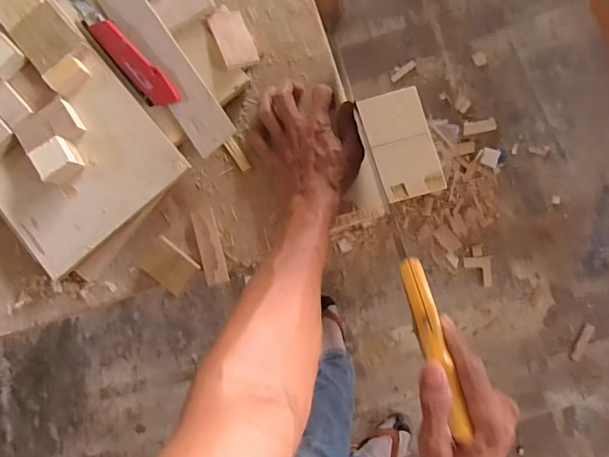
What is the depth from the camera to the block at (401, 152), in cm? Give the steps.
Opposite edges: (382, 94), (416, 197)
Actual span parallel to the image plane ≈ 12.2 cm
Apparent span = √((416 − 382)² + (197 − 94)²) = 108 px
Focal length ≈ 460 px
Distance from the camera = focal length × actual span / apparent span = 460 × 12.2 / 108 = 52.0 cm
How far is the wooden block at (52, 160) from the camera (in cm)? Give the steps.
Opposite edges: (36, 172), (75, 147)
Actual span parallel to the image plane ≈ 5.1 cm
Apparent span = √((75 − 36)² + (172 − 147)²) = 46 px
Distance from the camera = focal length × actual span / apparent span = 460 × 5.1 / 46 = 51.0 cm
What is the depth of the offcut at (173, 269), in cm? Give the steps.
Opposite edges: (146, 249), (189, 284)
Actual span parallel to the image plane ≈ 6.3 cm
Apparent span = √((189 − 146)² + (284 − 249)²) = 55 px
Distance from the camera = focal length × actual span / apparent span = 460 × 6.3 / 55 = 52.7 cm
